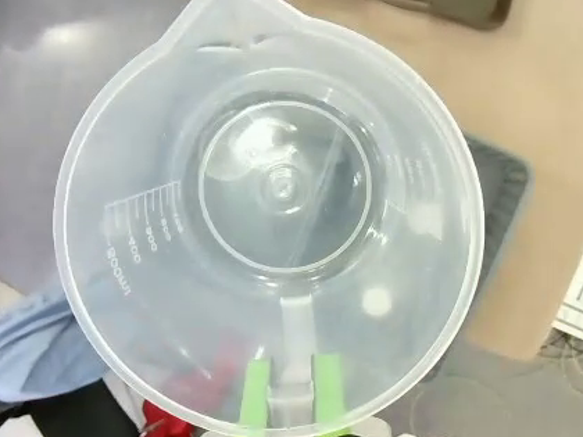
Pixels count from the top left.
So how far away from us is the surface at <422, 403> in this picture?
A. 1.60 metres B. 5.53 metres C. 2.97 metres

A

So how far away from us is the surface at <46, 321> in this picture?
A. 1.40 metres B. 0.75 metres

A

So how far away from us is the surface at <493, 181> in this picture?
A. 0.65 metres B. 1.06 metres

A

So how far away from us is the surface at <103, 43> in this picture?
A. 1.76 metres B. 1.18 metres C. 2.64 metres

A

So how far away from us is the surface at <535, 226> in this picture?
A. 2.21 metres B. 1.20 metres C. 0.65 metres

C

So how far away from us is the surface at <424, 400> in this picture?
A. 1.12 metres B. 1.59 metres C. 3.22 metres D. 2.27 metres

B

